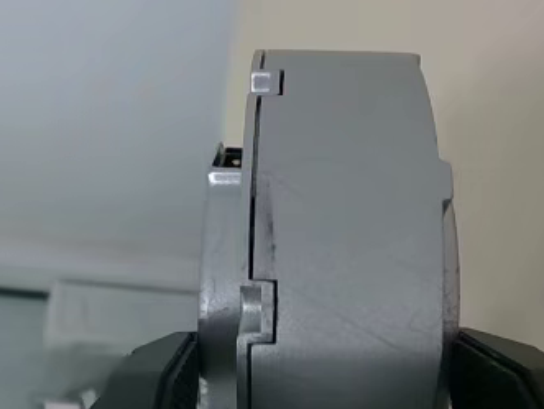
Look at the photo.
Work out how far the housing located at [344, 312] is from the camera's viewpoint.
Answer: 3.5 in
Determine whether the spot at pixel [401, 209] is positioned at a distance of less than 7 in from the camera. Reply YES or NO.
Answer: YES
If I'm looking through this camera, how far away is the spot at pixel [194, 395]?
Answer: 3.6 in
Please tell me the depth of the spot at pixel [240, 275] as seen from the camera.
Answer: 3.7 in
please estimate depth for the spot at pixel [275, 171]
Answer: 3.9 in
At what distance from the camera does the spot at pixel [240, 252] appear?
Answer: 3.8 in
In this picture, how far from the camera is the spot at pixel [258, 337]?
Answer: 3.5 in
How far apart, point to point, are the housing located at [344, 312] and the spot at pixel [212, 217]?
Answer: 1.1 in
